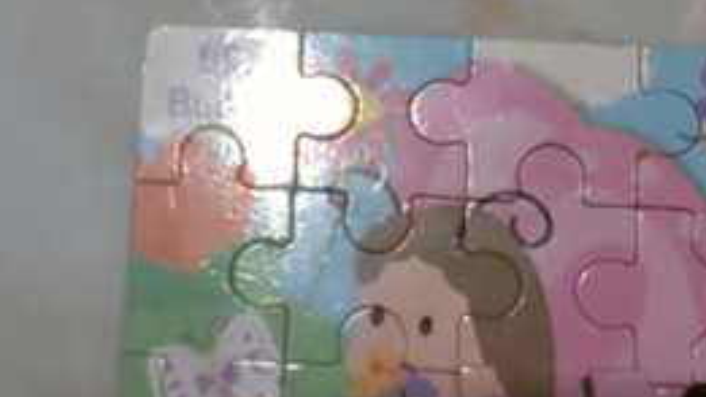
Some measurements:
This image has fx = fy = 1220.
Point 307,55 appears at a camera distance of 223mm.
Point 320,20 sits 225mm from the camera.
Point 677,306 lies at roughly 216mm from the camera.
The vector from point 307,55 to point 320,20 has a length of 8mm.
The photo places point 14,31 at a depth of 226mm.
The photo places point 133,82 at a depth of 225mm.
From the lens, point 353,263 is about 218mm away.
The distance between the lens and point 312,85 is 222mm.
